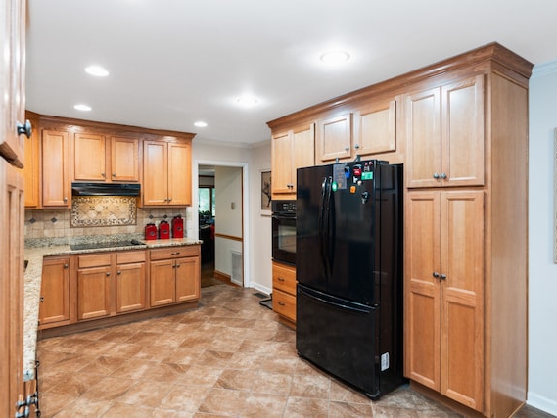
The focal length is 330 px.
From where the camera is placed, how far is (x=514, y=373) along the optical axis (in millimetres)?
2261

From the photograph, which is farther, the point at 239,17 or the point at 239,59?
the point at 239,59

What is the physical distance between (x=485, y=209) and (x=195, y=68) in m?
2.16

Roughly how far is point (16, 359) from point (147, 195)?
11.9ft

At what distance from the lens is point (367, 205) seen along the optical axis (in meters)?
2.37

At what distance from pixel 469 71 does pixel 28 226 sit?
458 cm

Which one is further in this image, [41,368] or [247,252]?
[247,252]

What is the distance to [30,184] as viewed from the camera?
3.55m

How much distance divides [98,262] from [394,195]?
10.5 feet

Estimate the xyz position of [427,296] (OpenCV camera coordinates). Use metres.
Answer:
(1.07, 0.63, 2.37)

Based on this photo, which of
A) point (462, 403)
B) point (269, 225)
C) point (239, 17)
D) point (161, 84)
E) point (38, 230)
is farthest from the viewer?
point (269, 225)

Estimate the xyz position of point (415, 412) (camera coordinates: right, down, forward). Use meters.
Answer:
(0.95, 1.42, 2.30)

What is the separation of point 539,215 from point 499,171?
57cm

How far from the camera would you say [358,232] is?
244 cm

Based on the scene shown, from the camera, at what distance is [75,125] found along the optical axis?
3.82m

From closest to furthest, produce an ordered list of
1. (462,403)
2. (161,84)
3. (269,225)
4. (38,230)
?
(462,403) → (161,84) → (38,230) → (269,225)

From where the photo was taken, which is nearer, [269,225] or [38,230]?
[38,230]

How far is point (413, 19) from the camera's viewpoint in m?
1.74

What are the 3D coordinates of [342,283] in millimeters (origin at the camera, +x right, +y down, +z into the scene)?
(498, 582, 2581)

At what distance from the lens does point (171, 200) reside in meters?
4.46

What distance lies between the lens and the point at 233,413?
2295mm

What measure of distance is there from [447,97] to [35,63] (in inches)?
111

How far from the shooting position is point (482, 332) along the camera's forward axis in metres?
2.08
